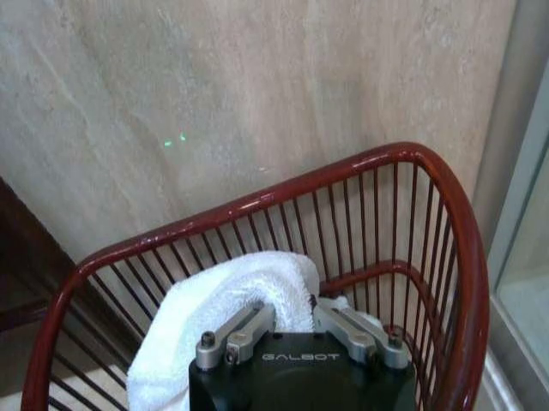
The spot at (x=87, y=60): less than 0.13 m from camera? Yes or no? No
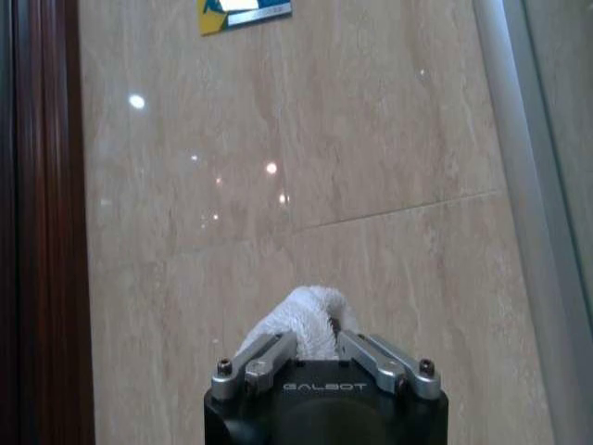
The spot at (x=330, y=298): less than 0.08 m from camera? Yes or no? No
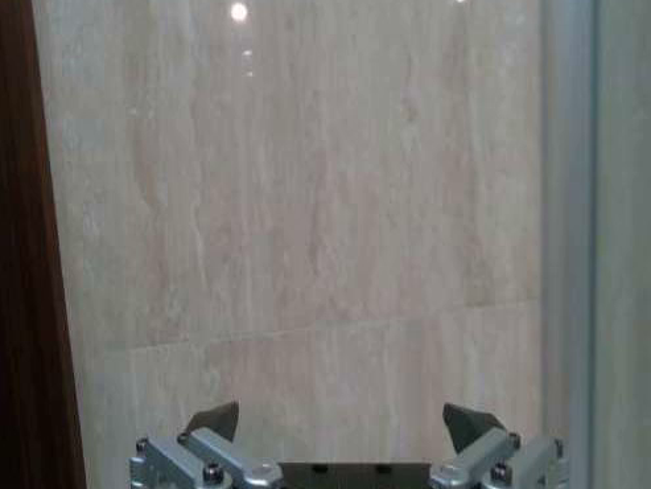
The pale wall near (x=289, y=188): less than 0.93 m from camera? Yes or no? Yes
